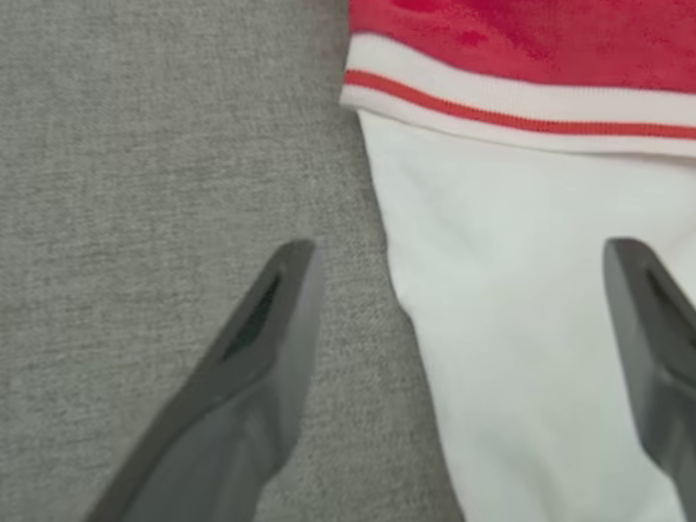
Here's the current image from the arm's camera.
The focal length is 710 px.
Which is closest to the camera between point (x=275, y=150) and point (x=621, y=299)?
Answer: Point (x=621, y=299).
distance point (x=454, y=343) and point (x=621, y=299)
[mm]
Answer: ~52 millimeters.
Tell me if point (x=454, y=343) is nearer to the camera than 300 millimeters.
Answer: Yep.
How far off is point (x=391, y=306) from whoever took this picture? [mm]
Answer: ~150 millimeters.
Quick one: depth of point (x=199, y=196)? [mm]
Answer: ~160 millimeters.
